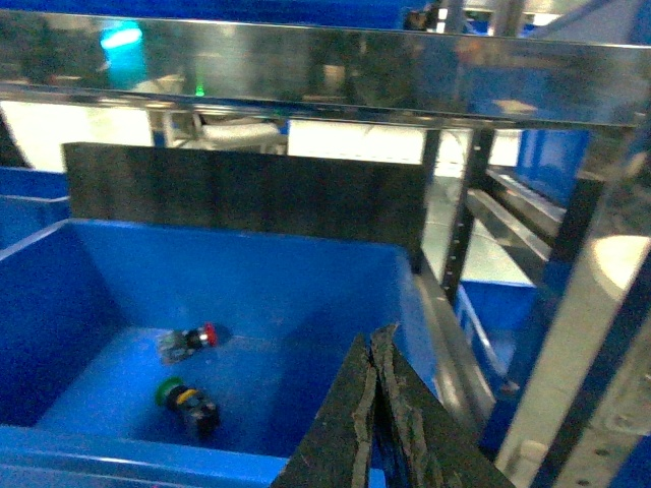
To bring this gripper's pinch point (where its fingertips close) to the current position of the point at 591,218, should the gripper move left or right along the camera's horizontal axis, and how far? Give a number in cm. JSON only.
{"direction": "right", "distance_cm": 14.6}

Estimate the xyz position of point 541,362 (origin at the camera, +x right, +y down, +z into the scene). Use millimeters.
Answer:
(152, 79, 298)

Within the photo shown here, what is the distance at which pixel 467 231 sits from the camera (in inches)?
37.46

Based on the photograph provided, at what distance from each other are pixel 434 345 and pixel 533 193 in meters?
0.35

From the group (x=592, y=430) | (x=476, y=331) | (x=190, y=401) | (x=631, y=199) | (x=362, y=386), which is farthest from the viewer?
(x=476, y=331)

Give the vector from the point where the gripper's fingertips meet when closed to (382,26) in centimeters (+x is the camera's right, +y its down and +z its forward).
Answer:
(1.9, -15.3, 13.2)

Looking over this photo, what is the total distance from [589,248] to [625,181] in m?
0.04

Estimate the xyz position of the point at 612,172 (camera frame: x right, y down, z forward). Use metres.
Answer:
(0.158, -0.046, 0.230)

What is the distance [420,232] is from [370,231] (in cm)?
6.7

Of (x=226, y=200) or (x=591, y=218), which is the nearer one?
(x=591, y=218)

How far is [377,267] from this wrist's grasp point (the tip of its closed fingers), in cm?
44.1

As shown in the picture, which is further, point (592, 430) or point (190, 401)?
point (190, 401)

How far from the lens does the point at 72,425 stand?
0.46 meters

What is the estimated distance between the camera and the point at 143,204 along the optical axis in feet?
1.84

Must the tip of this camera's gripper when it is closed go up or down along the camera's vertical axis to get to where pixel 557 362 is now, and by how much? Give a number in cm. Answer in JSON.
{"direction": "down", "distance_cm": 5.6}

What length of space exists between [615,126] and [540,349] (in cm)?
15.7

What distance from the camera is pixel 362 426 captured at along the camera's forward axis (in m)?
0.07

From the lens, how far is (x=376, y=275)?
21.36 inches

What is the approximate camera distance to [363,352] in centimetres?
8.8

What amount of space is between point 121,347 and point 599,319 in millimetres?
573

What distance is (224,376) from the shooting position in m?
0.54

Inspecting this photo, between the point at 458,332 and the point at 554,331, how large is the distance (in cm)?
43.2

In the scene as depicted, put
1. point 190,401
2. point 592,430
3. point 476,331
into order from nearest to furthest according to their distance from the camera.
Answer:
point 592,430 < point 190,401 < point 476,331

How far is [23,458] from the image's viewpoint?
0.24m

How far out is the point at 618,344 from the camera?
0.33 m

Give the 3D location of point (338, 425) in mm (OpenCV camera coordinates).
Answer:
(1, 29, 69)

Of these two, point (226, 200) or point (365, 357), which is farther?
point (226, 200)
